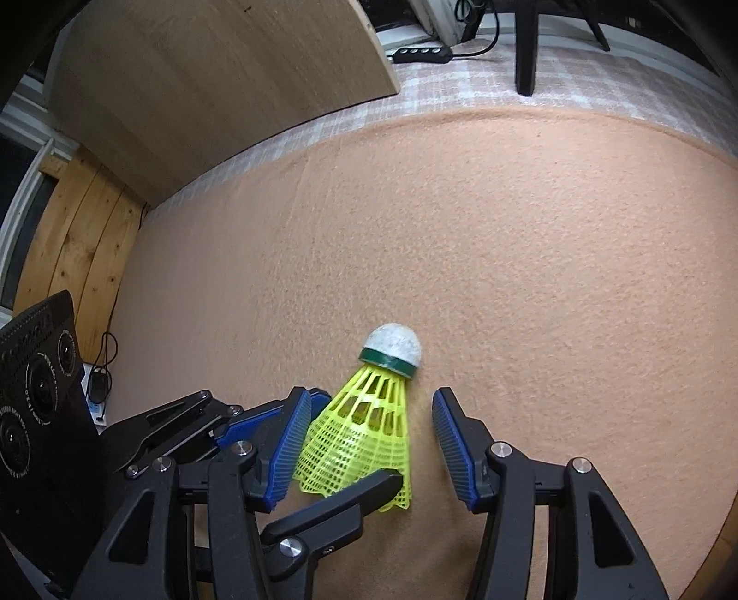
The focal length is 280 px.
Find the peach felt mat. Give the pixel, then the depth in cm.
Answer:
[554, 254], 12.1 cm

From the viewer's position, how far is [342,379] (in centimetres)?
15.7

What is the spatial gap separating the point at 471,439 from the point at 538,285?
85 mm

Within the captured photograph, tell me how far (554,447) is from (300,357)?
0.152 meters

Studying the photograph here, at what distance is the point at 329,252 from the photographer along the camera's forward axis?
0.604 feet

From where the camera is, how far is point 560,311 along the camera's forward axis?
114mm

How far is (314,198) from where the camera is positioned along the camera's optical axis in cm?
20.6

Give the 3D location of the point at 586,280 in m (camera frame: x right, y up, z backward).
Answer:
(0.108, 0.019, -0.110)

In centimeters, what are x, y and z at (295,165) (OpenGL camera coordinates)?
(-6.9, 14.2, -23.2)

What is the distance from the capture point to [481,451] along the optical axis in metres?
0.077

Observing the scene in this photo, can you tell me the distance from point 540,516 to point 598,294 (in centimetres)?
11.1

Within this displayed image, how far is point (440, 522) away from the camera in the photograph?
113 mm

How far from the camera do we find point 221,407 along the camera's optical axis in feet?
0.411

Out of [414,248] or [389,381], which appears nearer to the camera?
[389,381]

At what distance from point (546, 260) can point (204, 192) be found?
40.5cm

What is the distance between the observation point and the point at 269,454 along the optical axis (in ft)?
0.244

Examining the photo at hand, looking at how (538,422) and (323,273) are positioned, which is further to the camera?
(323,273)

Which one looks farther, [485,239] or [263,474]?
[485,239]
